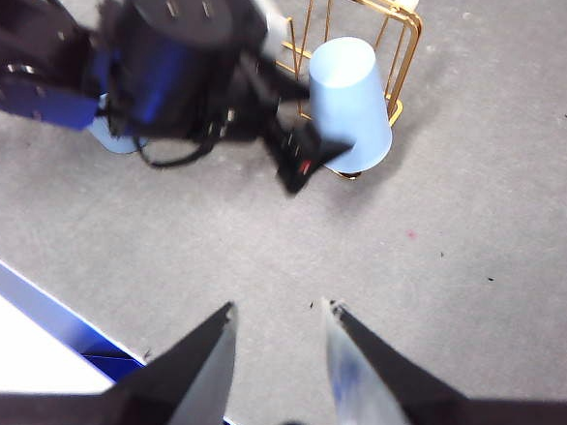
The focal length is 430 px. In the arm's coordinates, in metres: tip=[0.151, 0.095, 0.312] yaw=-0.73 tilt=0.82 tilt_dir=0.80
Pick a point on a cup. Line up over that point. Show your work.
Cup: pixel (352, 99)
Going straight down, the gripper lands at: (269, 406)
Error right in the picture ≈ 0.060 m
Error up in the picture ≈ 0.230 m
Picture right, in the arm's axes = (cos(yaw), sin(yaw)) = (cos(-0.73), sin(-0.73)) = (0.745, -0.667)
Picture up, in the arm's axes = (-sin(yaw), cos(yaw)) = (0.667, 0.745)
Move = error right × picture right + error up × picture up = 0.060 × (0.745, -0.667) + 0.230 × (0.667, 0.745) = (0.198, 0.131) m
Goal = tip + move = (0.151, 0.095) + (0.198, 0.131) = (0.349, 0.226) m
Distance to move = √(0.198² + 0.131²) = 0.237 m
Lined up before the move (within 0.02 m)? 0.237 ≥ 0.02, so no
